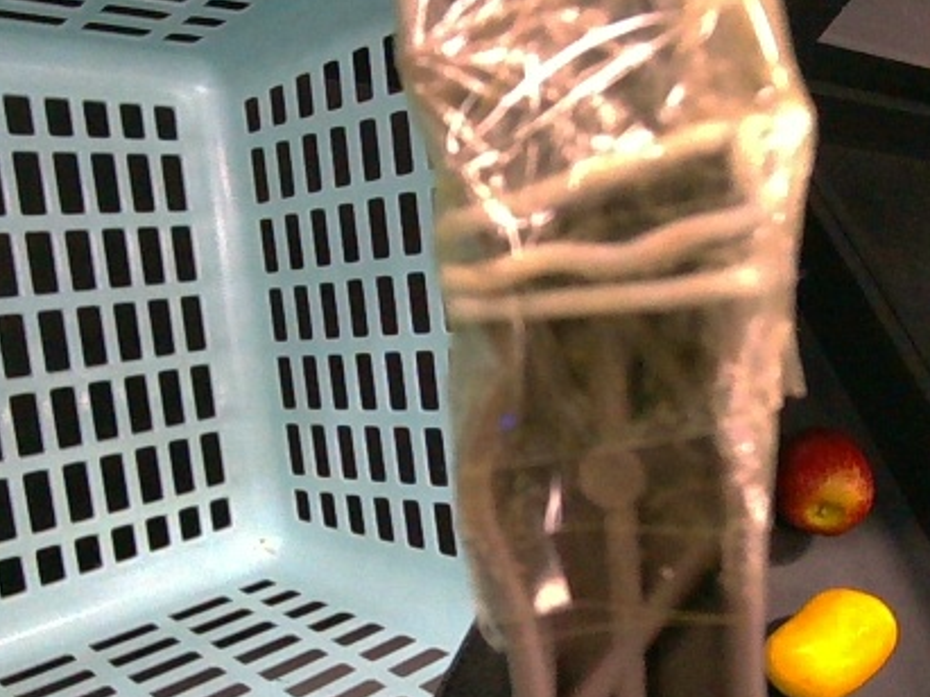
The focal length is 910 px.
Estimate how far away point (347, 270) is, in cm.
32.2
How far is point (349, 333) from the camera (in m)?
0.327
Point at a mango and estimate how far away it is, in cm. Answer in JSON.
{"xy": [831, 641], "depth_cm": 63.1}
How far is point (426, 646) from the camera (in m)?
0.301
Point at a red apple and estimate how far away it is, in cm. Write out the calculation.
Pixel: (824, 480)
Edges: (825, 428), (825, 535)
Size in the image = 535 - 428 = 107 px
Actual size ≈ 8.8 cm
Distance = focal length * actual size / size in the image = 910 * 8.8 / 107 = 74.8 cm
